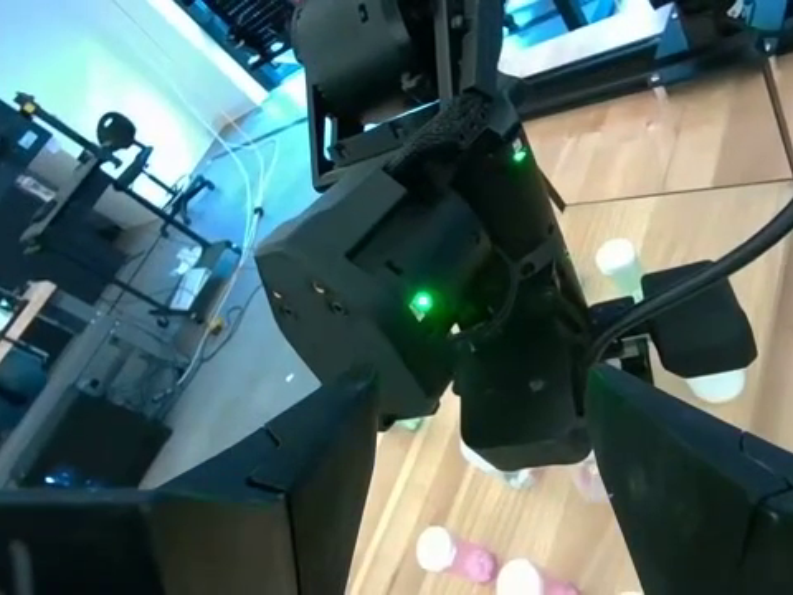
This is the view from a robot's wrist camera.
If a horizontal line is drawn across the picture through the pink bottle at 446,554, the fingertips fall above it.
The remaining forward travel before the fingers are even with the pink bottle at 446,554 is 168mm.
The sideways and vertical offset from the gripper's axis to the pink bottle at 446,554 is 3mm left and 212mm down.
